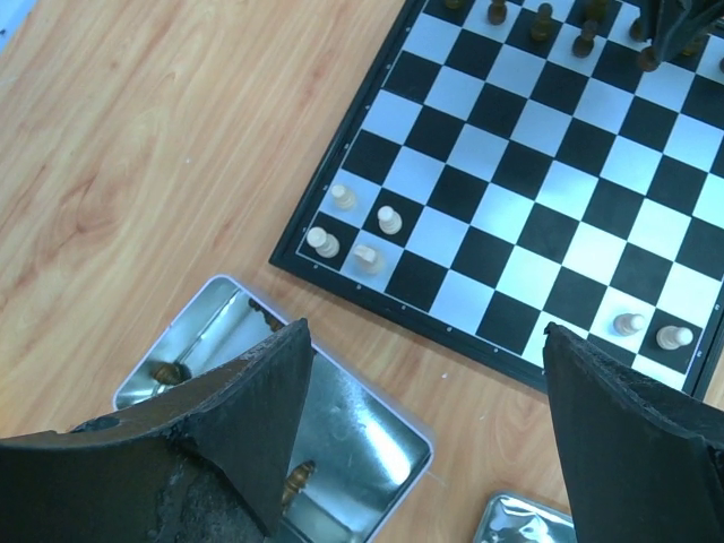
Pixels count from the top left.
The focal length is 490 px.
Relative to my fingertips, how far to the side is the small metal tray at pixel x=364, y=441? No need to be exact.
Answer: From here, 5 centimetres left.
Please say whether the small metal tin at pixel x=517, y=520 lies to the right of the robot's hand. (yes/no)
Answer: yes
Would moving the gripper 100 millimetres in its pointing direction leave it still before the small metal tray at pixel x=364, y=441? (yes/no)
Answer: no
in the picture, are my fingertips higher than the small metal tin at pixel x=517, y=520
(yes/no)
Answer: Yes.
